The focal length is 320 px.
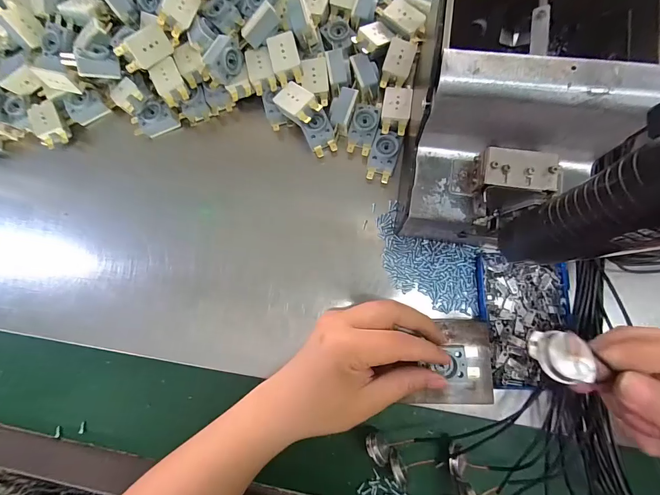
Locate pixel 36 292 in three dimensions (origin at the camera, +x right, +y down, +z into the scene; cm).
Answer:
(-30.7, 4.7, 33.8)

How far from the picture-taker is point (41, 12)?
33.9 centimetres

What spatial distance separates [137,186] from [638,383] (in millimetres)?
442

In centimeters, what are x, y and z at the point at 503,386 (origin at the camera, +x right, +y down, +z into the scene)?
(14.7, 11.7, 27.3)

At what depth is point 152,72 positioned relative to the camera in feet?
1.03

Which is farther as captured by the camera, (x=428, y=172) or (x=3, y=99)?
(x=3, y=99)

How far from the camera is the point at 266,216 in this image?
43.4 cm

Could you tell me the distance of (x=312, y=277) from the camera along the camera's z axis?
464mm

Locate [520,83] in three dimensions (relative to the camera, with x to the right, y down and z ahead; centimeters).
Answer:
(10.2, -8.7, 17.2)

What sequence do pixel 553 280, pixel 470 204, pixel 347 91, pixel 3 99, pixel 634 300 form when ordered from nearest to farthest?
1. pixel 470 204
2. pixel 553 280
3. pixel 347 91
4. pixel 3 99
5. pixel 634 300

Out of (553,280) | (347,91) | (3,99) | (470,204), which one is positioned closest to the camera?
(470,204)

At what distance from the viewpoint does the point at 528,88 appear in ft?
0.57

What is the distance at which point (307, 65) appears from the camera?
323 mm

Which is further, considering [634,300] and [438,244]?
[634,300]

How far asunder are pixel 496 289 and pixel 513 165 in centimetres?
12.4

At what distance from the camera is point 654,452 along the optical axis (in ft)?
0.61

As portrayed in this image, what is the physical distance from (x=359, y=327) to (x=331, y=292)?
249 millimetres

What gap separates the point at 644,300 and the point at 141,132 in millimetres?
864

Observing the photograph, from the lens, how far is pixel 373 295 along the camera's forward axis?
47.0 cm

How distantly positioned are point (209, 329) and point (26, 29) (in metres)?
0.38

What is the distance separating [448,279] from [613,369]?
0.437 ft

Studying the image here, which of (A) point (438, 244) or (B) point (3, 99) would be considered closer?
(A) point (438, 244)

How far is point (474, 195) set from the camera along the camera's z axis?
0.748 ft
